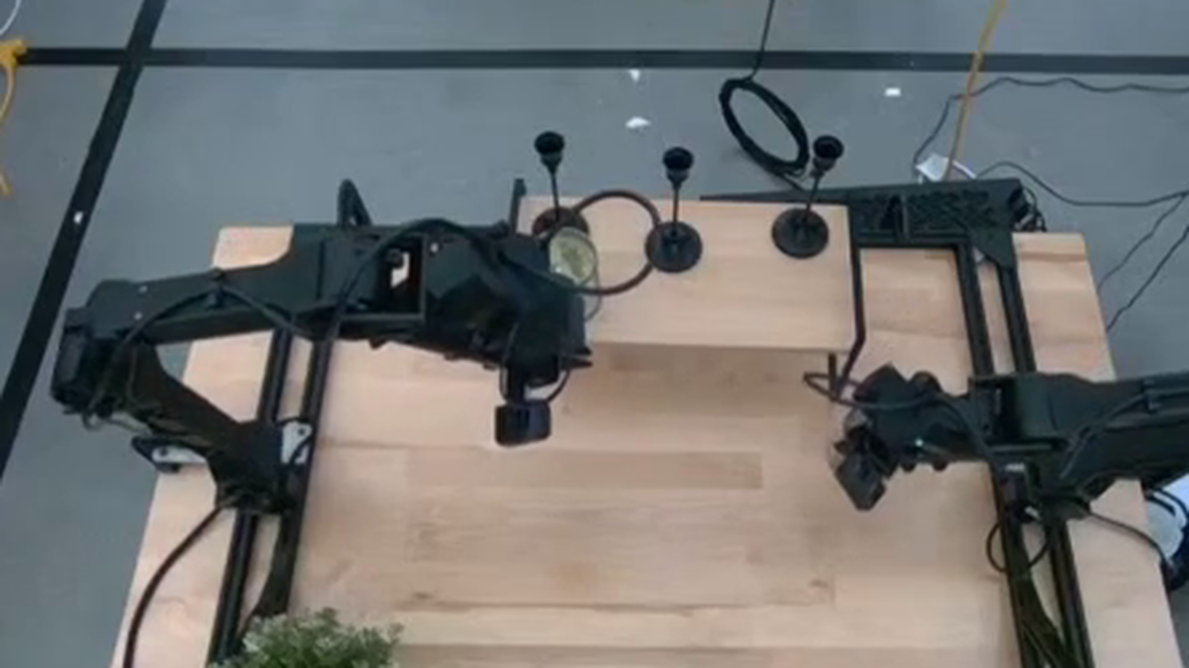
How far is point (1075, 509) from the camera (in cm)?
91.2
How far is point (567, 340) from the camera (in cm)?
67.9
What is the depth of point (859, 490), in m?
0.859
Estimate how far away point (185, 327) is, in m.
0.623
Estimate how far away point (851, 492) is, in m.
0.866
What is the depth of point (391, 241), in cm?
64.0
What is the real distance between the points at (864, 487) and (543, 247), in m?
0.402
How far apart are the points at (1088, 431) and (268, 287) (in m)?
0.689
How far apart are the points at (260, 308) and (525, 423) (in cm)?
22.0
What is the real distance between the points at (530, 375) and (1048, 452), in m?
0.466
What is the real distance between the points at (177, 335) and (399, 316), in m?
0.176
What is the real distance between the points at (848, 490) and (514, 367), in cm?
36.9
